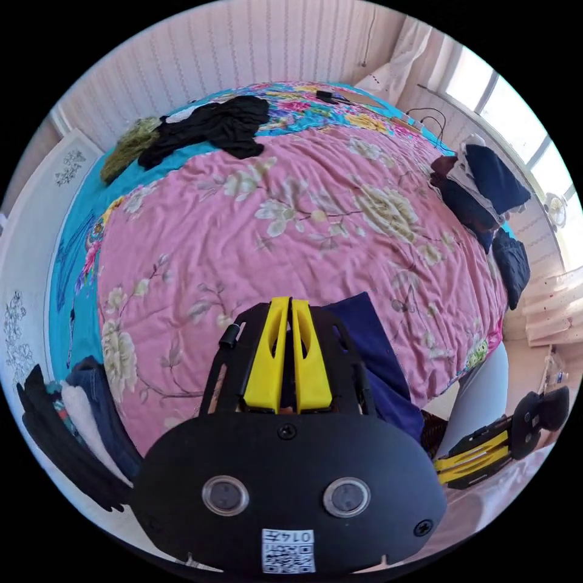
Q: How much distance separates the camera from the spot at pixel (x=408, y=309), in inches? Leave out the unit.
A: 11.9
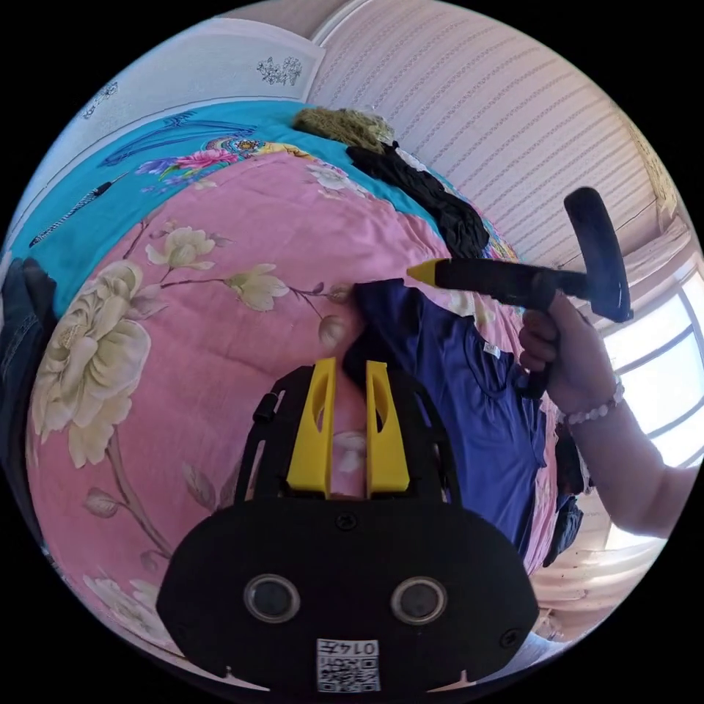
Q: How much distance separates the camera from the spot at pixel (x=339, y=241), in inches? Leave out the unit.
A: 9.5
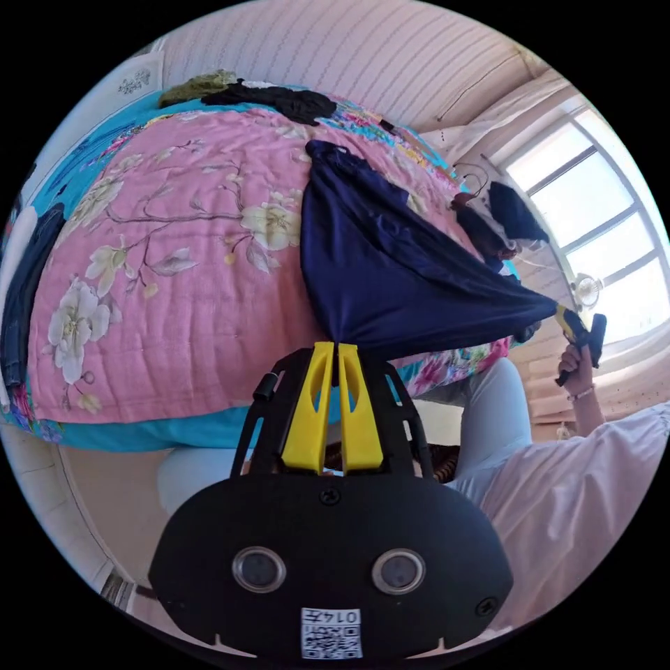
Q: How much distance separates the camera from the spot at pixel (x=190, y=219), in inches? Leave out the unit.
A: 7.4
